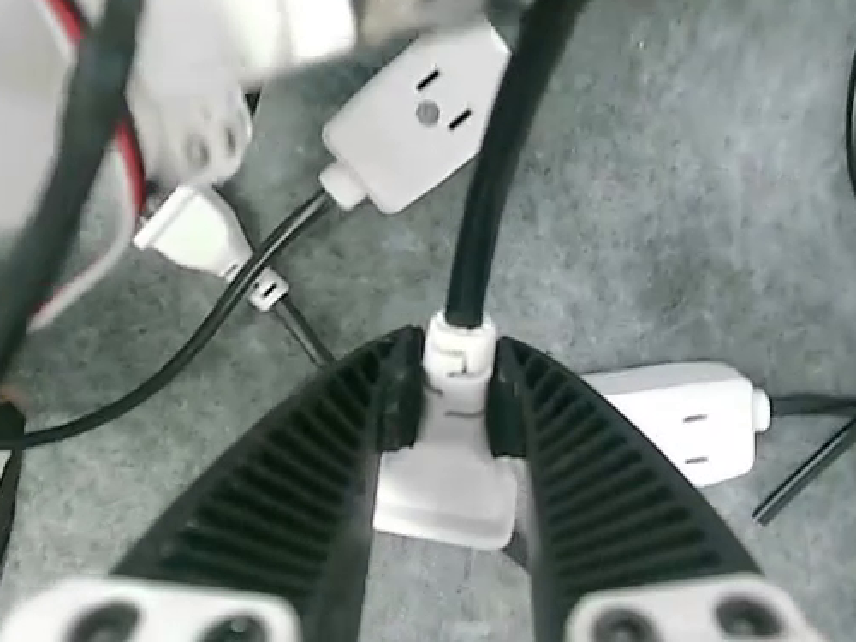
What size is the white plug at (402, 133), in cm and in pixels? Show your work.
Actual size: about 5.8 cm
Edges: (332, 194), (505, 46)
Apparent size = sqrt((505 - 332)^2 + (194 - 46)^2) = 228 px
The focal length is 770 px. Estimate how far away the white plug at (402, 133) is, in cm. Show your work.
Distance = focal length * actual size / apparent size = 770 * 5.8 / 228 = 19.6 cm
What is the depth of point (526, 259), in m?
0.22
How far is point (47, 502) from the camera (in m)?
0.22
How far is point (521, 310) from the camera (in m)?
0.22
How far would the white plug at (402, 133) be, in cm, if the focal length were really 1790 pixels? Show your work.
Distance = focal length * actual size / apparent size = 1790 * 5.8 / 228 = 45.5 cm
